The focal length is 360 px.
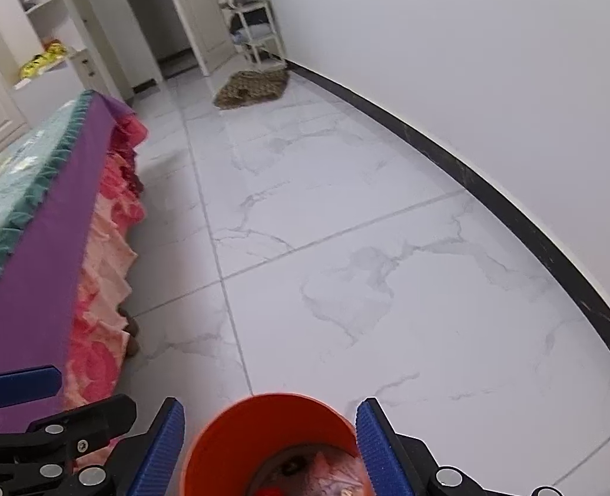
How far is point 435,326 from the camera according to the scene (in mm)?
735

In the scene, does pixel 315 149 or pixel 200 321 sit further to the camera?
pixel 315 149

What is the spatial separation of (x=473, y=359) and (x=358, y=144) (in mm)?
930

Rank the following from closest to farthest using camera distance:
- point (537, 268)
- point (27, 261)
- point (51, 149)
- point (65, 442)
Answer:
point (65, 442) < point (27, 261) < point (51, 149) < point (537, 268)

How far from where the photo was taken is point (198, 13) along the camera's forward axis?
2.635 meters

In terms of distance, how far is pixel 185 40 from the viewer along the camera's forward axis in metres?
3.981

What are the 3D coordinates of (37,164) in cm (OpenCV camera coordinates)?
(-55.2, -20.8, 61.0)

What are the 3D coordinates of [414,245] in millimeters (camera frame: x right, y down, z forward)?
(282, -14, 916)

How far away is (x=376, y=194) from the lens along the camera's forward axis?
3.613ft

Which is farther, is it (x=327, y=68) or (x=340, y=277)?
(x=327, y=68)

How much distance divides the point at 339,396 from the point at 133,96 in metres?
3.517

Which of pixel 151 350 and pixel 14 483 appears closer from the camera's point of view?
pixel 14 483

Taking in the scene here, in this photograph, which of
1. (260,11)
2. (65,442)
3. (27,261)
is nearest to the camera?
(65,442)

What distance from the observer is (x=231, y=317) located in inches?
33.44

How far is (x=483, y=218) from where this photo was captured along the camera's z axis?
37.29 inches

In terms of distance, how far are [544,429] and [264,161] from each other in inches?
49.11

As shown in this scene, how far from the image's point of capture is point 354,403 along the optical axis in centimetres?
64.3

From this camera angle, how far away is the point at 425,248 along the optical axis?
90.5 centimetres

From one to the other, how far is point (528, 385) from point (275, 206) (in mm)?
865

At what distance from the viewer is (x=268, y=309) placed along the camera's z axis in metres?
0.846

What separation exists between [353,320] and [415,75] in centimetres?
83.0

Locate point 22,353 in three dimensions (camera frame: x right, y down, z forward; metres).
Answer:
(-0.354, 0.117, 0.342)

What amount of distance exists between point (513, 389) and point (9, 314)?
0.859 meters
